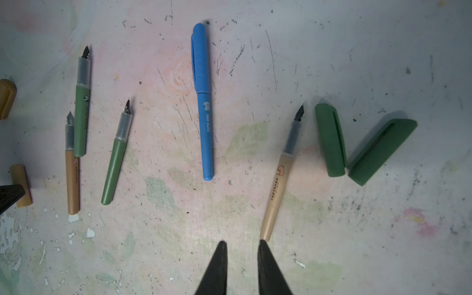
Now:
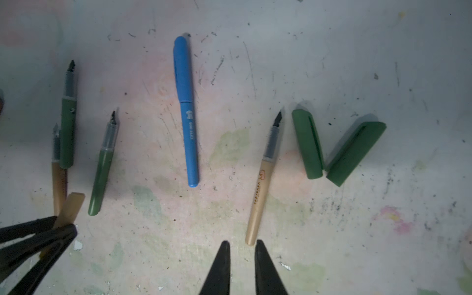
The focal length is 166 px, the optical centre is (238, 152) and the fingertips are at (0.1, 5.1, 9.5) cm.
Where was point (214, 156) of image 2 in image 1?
[230, 150]
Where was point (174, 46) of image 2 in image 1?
[192, 34]
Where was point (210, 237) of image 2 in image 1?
[223, 231]
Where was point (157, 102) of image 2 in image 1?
[172, 92]
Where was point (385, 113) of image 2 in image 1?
[415, 110]
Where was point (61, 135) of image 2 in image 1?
[75, 123]
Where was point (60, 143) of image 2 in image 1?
[74, 131]
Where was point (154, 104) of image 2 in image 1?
[169, 94]
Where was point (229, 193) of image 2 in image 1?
[244, 188]
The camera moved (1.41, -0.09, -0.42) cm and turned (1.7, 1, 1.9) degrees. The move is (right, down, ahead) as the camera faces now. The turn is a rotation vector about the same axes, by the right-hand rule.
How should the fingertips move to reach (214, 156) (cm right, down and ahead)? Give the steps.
Same point in image 1: (230, 150)
Lens distortion: small
Corrected for the turn = (230, 150) rotated by (-1.7, -1, -1.9) degrees = (227, 155)
Shift in x = 227 − 214 = 13 px
Pixels from centre = 227 − 238 = -11 px
Depth = (focal length × move right − pixels from centre × move ahead) ÷ shift = (166 × 1.41 − (-11) × (-0.42)) ÷ 13 = (234.06 − 4.62) ÷ 13 = 229.44 ÷ 13 = 17.6 cm
Right of the camera = (x − centre x) × depth ÷ focal length = (214 − 238) × 17.6 ÷ 166 = -2.5 cm
Down from the camera = (y − centre y) × depth ÷ focal length = (156 − 152) × 17.6 ÷ 166 = 0.4 cm
From the fingertips = (right, down, depth) − fingertips = (-2.5, 0.4, 17.6) − (0.1, 5.1, 9.5) = (-2.6, -4.7, 8.1) cm
Is that point where the fingertips would close? no
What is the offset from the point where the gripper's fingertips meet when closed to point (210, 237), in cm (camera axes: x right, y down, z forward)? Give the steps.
Same point in image 1: (223, 231)
Lens distortion: small
Corrected for the turn = (223, 231) rotated by (-1.7, -1, -1.9) degrees = (223, 238)
Shift in x = 223 − 210 = 13 px
Pixels from centre = 223 − 238 = -15 px
Depth = (focal length × move right − pixels from centre × move ahead) ÷ shift = (166 × 1.41 − (-15) × (-0.42)) ÷ 13 = (234.06 − 6.3) ÷ 13 = 227.76 ÷ 13 = 17.5 cm
Right of the camera ≈ -2.9 cm
Down from the camera ≈ 8.3 cm
From the fingertips = (right, down, depth) − fingertips = (-2.9, 8.3, 17.5) − (0.1, 5.1, 9.5) = (-3.0, 3.2, 8.0) cm
Is that point where the fingertips would close? no
